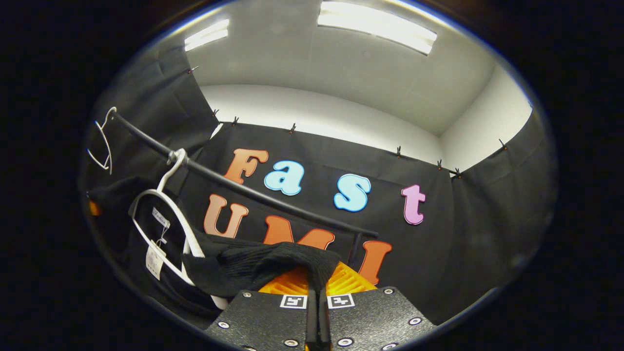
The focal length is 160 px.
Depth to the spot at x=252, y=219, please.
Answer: Its depth is about 860 mm.
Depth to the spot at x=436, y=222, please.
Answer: Its depth is about 689 mm.
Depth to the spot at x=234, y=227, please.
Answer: Its depth is about 849 mm.
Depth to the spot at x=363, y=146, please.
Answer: Its depth is about 1006 mm.
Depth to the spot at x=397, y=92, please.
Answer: Its depth is about 1588 mm.
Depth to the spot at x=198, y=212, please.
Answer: Its depth is about 916 mm.
